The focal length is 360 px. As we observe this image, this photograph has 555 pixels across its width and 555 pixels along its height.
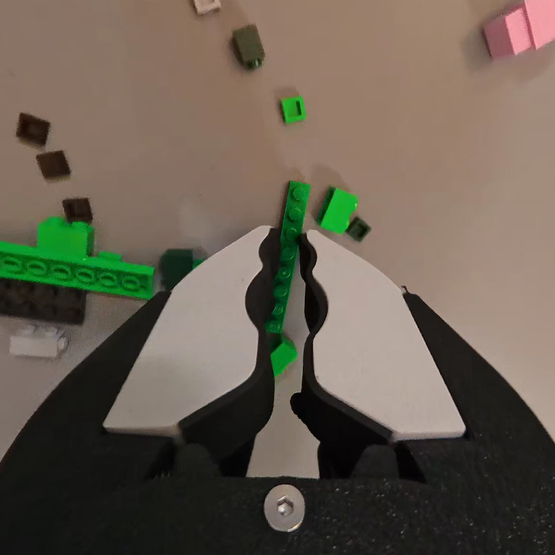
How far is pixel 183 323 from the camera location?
86mm

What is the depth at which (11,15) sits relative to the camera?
10.9 centimetres

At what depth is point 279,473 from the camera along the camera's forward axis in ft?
0.641

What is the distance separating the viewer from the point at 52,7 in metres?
0.109

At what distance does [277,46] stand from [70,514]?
13.5 centimetres

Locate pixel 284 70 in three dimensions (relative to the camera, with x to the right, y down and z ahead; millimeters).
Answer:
(3, -74, 123)

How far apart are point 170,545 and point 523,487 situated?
0.053 metres

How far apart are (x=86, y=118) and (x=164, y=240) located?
1.93 inches

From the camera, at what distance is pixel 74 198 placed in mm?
130

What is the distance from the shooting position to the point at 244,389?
0.071 meters

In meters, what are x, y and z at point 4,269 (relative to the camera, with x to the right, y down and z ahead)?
(-0.100, -0.004, 0.135)

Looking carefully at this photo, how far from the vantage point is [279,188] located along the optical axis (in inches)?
5.47

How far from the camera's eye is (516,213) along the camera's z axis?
155mm

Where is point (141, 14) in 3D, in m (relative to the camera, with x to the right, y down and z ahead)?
(-0.043, -0.085, 0.112)

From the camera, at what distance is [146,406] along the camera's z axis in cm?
6.9
